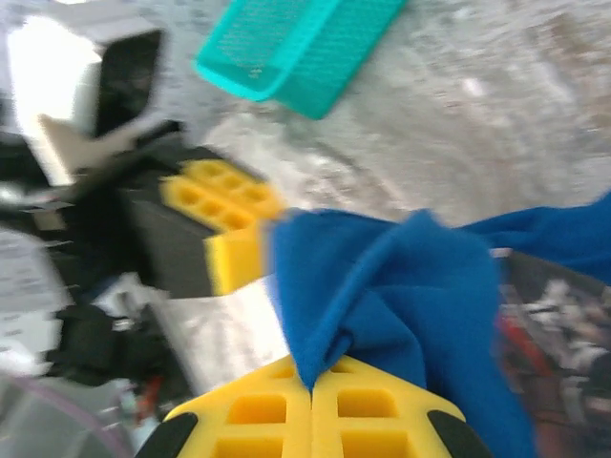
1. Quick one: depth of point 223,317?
48.0 cm
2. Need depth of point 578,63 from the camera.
32.2 cm
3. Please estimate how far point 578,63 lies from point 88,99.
38.0 cm
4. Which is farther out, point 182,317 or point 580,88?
point 182,317
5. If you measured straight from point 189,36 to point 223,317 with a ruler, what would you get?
50.4 cm
